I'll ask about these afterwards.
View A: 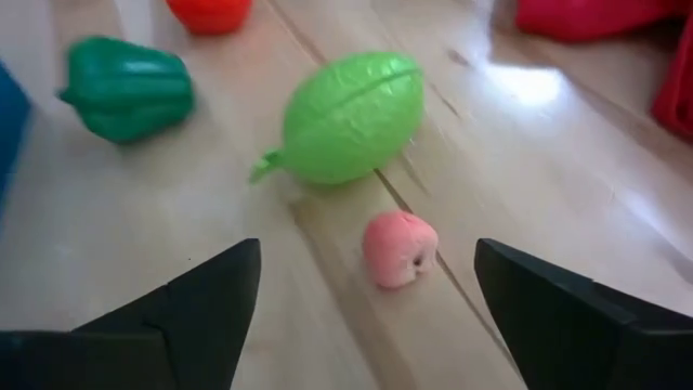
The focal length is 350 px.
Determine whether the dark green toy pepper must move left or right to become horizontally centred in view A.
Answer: right
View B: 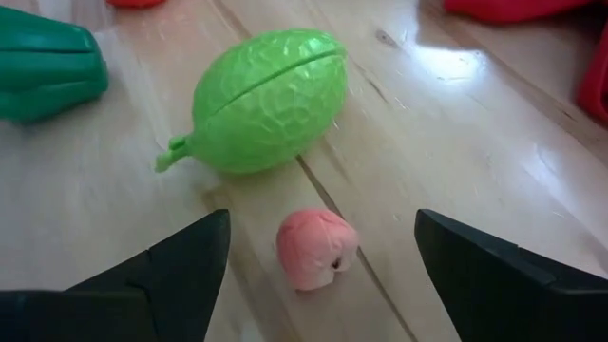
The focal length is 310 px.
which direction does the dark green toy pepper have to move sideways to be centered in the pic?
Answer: right
